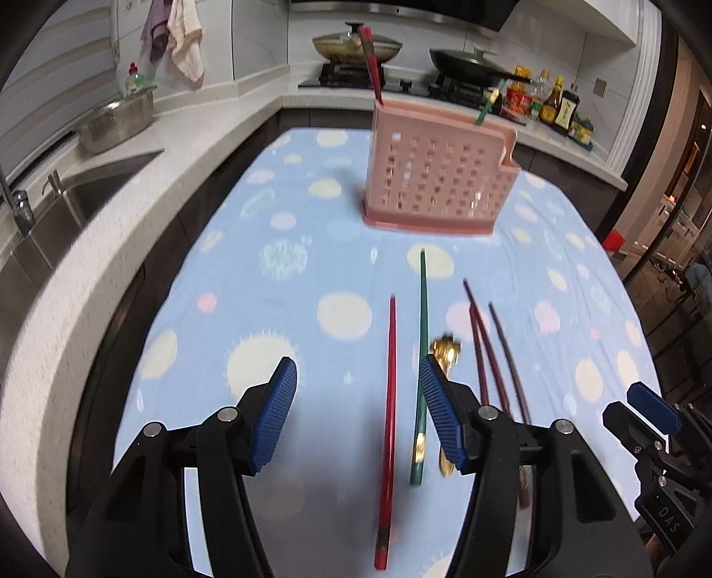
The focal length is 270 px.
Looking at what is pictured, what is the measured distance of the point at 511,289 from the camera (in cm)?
28.1

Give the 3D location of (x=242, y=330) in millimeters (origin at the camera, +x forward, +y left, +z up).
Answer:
(222, 99, -36)

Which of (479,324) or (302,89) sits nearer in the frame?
(479,324)

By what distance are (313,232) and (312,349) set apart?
0.468 ft

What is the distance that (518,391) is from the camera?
0.204 metres

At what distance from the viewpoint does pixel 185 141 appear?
0.365 metres

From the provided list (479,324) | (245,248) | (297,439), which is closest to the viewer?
(297,439)

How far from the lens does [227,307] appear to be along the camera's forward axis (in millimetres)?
233

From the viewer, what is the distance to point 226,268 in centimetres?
26.0

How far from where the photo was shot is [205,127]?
412 millimetres

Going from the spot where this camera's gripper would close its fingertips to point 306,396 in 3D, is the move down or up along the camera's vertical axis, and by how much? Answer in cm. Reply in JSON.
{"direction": "down", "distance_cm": 4.7}

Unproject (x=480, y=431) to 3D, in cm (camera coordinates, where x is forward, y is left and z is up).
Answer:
(6.9, -3.8, -4.3)

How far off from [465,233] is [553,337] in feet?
0.565

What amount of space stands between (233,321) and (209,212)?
0.874 ft

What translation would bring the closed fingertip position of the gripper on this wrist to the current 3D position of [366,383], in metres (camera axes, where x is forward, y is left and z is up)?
(0.075, -0.007, -0.040)

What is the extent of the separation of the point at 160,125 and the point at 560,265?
2.962ft

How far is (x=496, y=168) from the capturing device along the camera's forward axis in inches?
10.25

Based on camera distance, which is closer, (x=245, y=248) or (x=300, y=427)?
(x=300, y=427)

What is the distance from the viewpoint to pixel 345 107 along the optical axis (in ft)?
2.038

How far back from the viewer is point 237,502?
43 millimetres

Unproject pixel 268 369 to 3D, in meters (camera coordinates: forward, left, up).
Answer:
(0.204, 0.071, -0.065)

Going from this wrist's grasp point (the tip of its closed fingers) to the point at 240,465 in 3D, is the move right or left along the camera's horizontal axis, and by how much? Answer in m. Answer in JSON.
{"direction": "left", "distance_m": 0.032}

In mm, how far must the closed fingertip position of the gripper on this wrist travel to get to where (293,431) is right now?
94

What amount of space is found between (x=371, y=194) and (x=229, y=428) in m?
0.281

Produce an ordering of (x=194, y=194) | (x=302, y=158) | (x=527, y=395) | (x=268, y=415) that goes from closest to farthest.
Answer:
(x=268, y=415)
(x=527, y=395)
(x=194, y=194)
(x=302, y=158)

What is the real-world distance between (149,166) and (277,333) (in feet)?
1.153

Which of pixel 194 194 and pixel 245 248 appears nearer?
pixel 245 248
